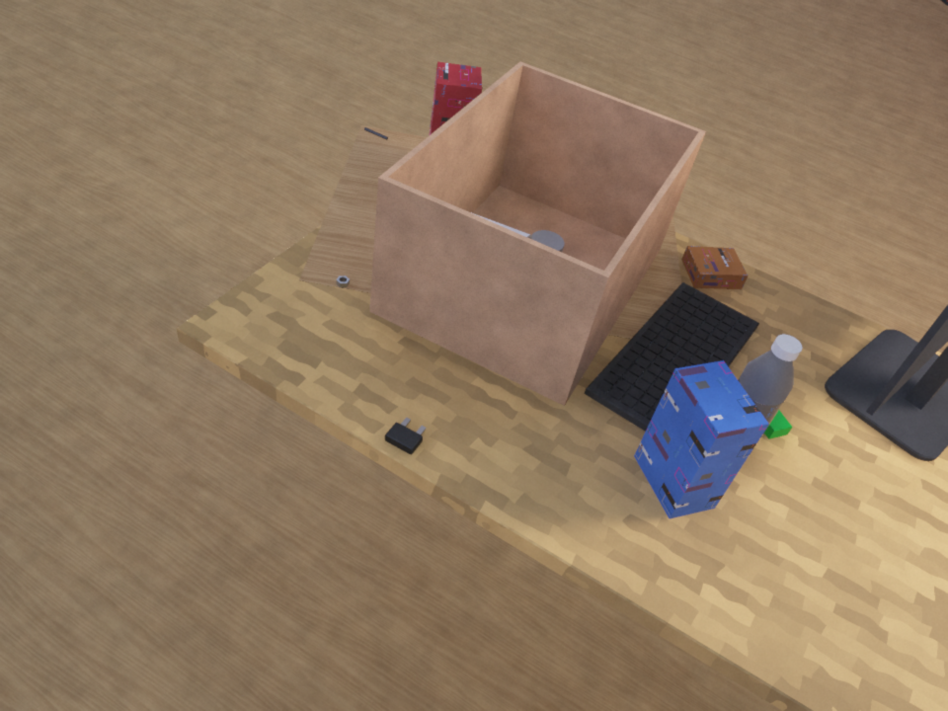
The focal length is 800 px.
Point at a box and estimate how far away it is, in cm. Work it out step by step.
Pixel: (714, 268)
Opposite edges: (684, 266), (743, 268)
Size in the image = sqrt((743 - 684)**2 + (268 - 266)**2) = 59 px
True size ~ 9.1 cm
Depth = focal length * true size / size in the image = 800 * 9.1 / 59 = 123.4 cm
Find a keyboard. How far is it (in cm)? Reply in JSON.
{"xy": [668, 348], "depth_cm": 111.9}
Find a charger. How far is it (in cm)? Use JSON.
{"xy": [405, 436], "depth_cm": 95.0}
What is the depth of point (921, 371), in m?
1.172
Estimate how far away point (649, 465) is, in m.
0.964
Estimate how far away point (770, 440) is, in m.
1.048
